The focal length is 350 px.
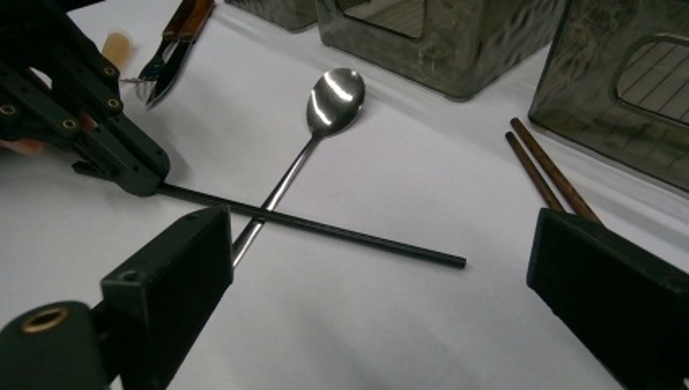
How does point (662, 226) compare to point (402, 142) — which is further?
point (402, 142)

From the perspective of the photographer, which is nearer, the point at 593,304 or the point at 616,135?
the point at 593,304

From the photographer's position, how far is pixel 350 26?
263 millimetres

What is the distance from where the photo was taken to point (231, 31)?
346 mm

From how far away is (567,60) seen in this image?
16.8 cm

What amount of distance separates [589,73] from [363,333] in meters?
0.16

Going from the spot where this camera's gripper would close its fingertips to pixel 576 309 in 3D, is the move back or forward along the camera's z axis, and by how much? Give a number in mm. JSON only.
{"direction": "back", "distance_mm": 39}

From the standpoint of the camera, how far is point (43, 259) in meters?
0.18

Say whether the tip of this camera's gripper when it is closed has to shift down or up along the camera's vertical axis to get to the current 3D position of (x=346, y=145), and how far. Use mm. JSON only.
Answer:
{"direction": "up", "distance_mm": 36}

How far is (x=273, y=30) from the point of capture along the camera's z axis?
1.100 ft

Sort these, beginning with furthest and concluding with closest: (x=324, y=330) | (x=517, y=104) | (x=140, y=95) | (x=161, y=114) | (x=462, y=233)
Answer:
(x=140, y=95) > (x=161, y=114) > (x=517, y=104) > (x=462, y=233) > (x=324, y=330)

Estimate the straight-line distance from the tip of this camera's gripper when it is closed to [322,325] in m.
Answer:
0.06

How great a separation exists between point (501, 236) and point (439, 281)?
0.04 metres

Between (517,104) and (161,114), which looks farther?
(161,114)

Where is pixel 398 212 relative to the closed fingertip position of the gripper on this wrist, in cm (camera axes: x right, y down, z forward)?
(1.8, 0.2, 6.1)

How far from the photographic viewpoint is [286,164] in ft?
0.68

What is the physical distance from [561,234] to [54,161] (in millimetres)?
295

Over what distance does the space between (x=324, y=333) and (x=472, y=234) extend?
0.08 m

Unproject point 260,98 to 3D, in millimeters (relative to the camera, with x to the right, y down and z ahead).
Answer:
(-61, -71, 258)

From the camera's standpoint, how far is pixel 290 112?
24.1cm

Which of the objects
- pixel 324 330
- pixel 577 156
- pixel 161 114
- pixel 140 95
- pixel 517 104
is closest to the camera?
pixel 324 330

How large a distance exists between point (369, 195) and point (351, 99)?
0.230 feet

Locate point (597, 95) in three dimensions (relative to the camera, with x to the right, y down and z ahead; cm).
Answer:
(12.0, -4.7, 16.6)

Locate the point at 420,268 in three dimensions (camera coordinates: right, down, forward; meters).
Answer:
(0.033, 0.032, 0.152)

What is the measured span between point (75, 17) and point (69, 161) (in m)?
0.30

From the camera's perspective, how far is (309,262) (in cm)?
16.1

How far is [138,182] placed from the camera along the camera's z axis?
7.51 inches
